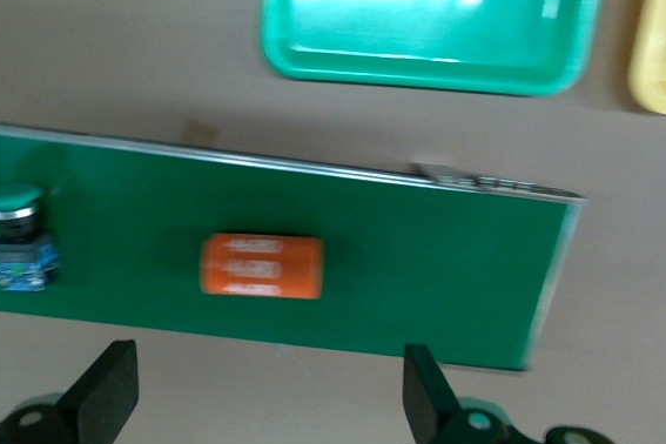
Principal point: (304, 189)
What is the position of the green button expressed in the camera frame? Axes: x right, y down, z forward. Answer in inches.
(-8.6, 0.2, 13.0)
